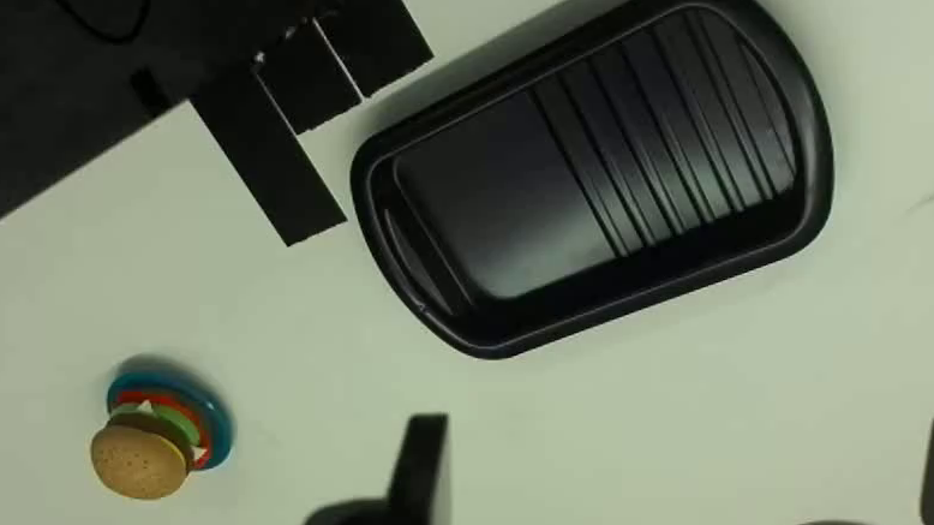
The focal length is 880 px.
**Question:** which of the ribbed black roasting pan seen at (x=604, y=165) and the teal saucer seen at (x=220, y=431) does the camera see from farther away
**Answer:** The teal saucer

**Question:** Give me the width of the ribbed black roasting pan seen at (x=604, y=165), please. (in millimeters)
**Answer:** 153 mm

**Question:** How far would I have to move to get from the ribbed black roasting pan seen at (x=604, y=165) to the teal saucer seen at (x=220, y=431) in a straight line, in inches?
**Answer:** 14.3 in

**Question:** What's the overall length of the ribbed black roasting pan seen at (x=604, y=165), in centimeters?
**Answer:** 25.7 cm

